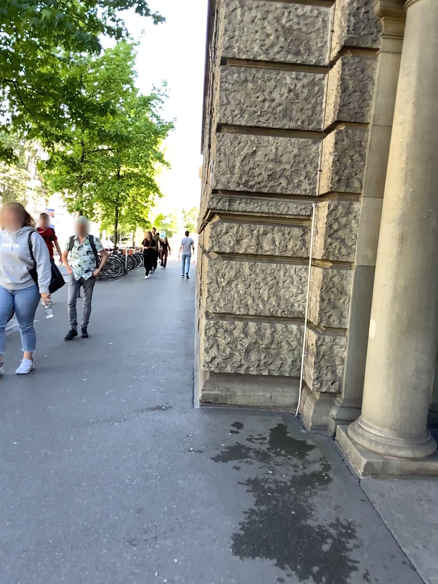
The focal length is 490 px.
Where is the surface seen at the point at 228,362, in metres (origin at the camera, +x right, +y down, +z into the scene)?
(0.07, 0.61, 4.11)

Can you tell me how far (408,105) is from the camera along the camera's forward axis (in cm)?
302

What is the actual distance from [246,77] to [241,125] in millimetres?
372

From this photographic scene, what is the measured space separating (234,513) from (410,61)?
286cm

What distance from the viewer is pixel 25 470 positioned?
2.84 metres

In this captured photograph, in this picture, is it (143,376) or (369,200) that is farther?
(143,376)

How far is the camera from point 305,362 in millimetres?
3955

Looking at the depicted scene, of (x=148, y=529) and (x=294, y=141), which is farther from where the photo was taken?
(x=294, y=141)

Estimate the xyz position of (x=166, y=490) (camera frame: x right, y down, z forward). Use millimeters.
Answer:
(-299, 1122, 2723)

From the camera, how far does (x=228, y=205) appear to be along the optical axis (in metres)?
3.93

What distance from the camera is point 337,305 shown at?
3682mm

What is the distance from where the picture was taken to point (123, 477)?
284 cm

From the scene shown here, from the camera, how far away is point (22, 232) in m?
4.53

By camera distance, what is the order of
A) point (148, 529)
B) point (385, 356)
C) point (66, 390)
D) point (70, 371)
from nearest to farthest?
point (148, 529), point (385, 356), point (66, 390), point (70, 371)

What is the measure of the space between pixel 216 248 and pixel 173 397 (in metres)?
1.37

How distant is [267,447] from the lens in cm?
338

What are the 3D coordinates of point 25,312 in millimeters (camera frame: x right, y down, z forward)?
(-1866, 213, 4652)

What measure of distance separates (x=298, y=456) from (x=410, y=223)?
1.68 meters

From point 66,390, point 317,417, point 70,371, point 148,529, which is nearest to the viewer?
point 148,529

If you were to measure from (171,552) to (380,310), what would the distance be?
192 centimetres

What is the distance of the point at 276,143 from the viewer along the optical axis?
12.9 feet

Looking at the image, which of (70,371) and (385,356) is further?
(70,371)

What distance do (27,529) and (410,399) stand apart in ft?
7.48
